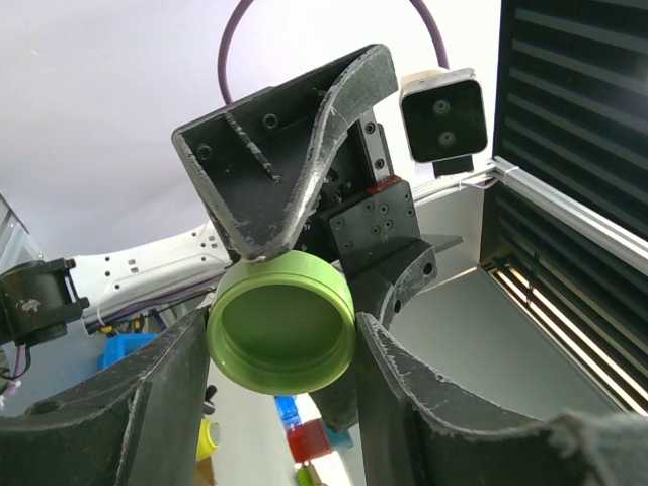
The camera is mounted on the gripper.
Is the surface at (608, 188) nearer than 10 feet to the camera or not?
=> yes
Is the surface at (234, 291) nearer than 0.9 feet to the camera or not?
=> yes
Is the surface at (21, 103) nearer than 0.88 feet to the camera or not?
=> no
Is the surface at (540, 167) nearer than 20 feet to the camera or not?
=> yes
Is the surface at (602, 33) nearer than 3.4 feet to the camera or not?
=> no
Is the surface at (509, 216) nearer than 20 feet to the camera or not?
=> yes
